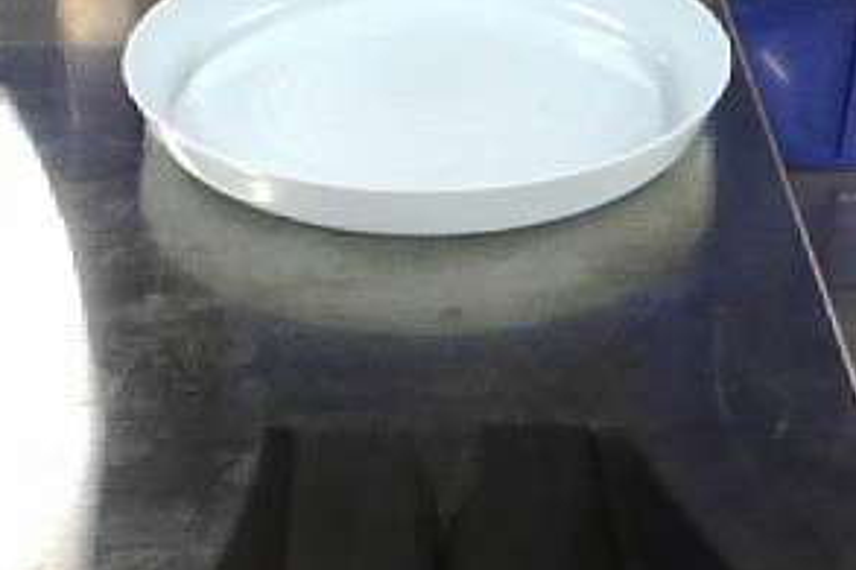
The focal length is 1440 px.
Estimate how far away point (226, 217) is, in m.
0.398
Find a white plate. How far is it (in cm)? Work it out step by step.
Position in the image: (375, 80)
Opposite edges: (127, 81), (723, 81)
Size in the image = 723 - 127 = 596 px
Real size ≈ 17.9 cm
Depth = focal length * real size / size in the image = 1440 * 17.9 / 596 = 43.2 cm
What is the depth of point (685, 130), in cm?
40.3
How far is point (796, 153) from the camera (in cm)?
101.7
